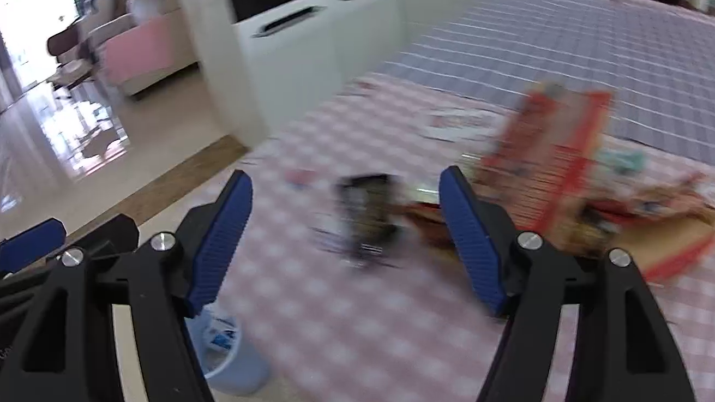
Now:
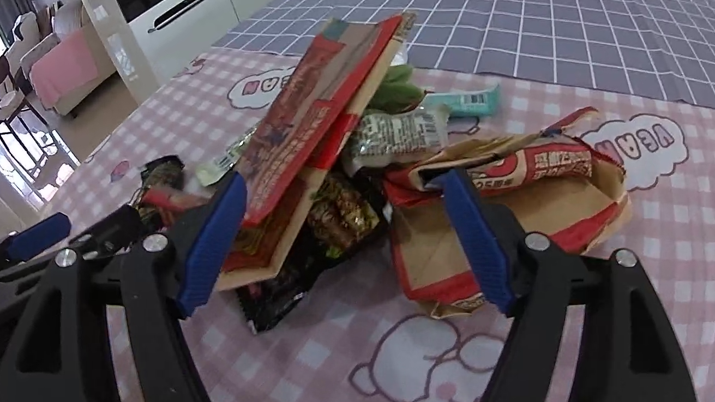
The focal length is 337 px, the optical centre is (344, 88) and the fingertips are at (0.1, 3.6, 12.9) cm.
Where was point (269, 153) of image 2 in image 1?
[509, 181]
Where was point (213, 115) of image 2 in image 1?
[405, 141]
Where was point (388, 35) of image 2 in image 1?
[599, 105]
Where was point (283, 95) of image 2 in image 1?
[511, 136]
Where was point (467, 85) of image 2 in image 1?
[614, 146]
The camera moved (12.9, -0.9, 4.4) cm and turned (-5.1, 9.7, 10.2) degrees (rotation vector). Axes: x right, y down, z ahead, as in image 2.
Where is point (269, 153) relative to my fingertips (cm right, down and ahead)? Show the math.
Same point in image 1: (509, 181)
Lens distortion: too large to triangulate
Depth by eye ≈ 17.5 cm
Right of the camera ≈ -4.0 cm
Down from the camera ≈ 3.5 cm
Offset = (right, down, depth) − fingertips = (-4.0, 3.5, 17.5) − (0.1, 3.6, 12.9) = (-4.1, -0.1, 4.6) cm
If I closed now, would that point be between the fingertips? no
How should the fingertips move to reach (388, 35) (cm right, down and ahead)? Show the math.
Same point in image 1: (599, 105)
Lens distortion: too large to triangulate
Depth by eye ≈ 17.9 cm
Right of the camera = (x − centre x) × depth / focal length = (388 − 344) × 17.9 / 337 = 2.3 cm
Down from the camera = (y − centre y) × depth / focal length = (35 − 88) × 17.9 / 337 = -2.8 cm
Offset = (right, down, depth) − fingertips = (2.3, -2.8, 17.9) − (0.1, 3.6, 12.9) = (2.2, -6.4, 5.0) cm
If I closed now, would that point be between the fingertips? no
